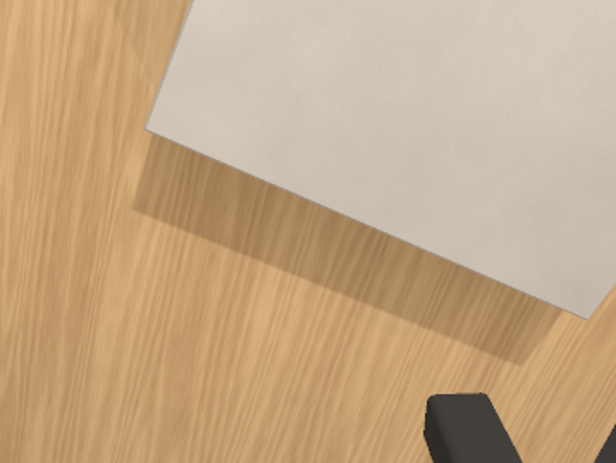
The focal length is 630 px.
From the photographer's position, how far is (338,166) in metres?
0.198

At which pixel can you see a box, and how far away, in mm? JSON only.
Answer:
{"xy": [484, 45], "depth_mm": 188}

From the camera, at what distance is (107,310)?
0.260 meters

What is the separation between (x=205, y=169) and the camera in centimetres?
24.0

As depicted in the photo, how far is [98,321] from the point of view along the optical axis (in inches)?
10.28

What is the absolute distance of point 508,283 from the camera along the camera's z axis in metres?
0.219

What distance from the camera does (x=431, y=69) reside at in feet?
0.621

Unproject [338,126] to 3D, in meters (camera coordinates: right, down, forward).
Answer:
(0.009, -0.032, 0.194)

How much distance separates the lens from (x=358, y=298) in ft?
0.874

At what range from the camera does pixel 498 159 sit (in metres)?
0.202
